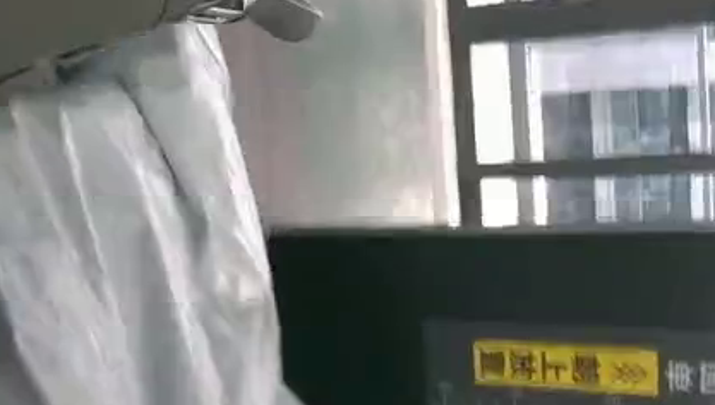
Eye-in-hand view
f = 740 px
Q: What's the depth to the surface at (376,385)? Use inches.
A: 16.4 inches
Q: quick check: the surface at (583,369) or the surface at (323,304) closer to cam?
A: the surface at (583,369)
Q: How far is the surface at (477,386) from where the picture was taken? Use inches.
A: 15.2 inches
